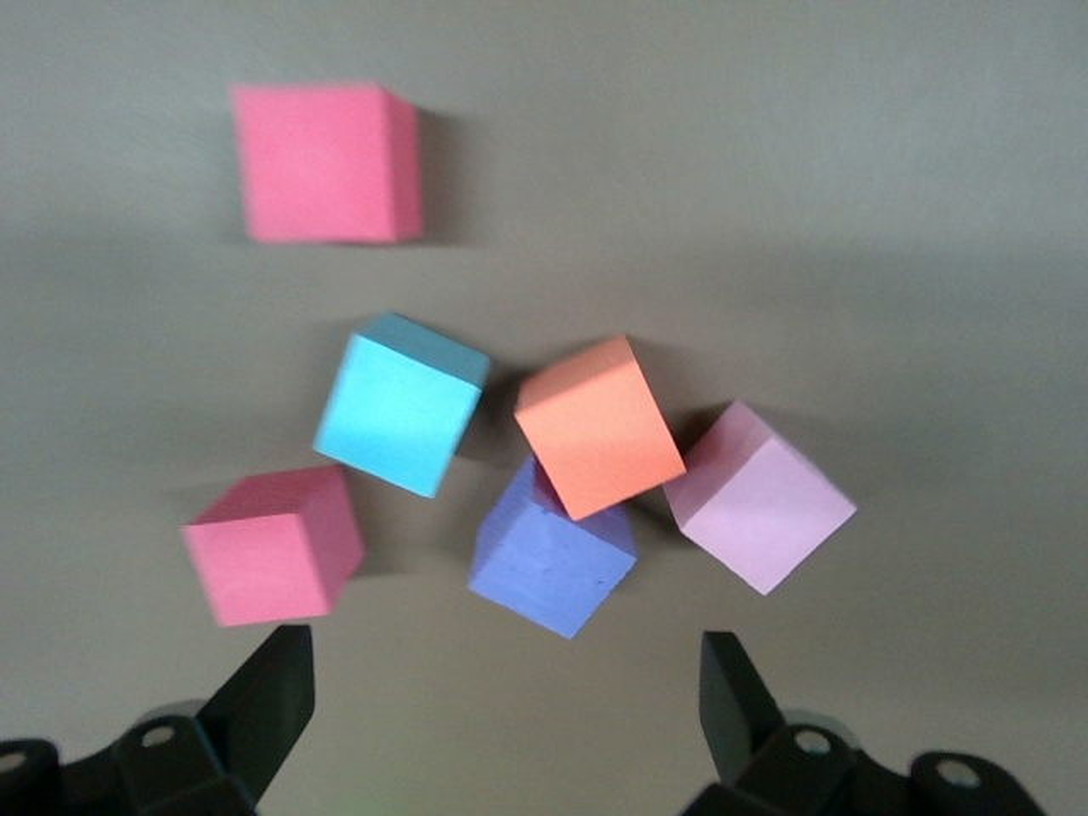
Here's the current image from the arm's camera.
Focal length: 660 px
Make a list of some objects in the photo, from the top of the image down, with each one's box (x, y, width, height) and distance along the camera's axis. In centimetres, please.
1. pink cube: [231, 85, 191, 158], 26.2 cm
2. cyan cube: [313, 313, 177, 183], 29.6 cm
3. orange cube: [515, 335, 170, 185], 29.6 cm
4. pink cube: [665, 401, 192, 194], 30.8 cm
5. cyan cube: [469, 457, 169, 182], 32.3 cm
6. pink cube: [184, 466, 180, 160], 31.7 cm

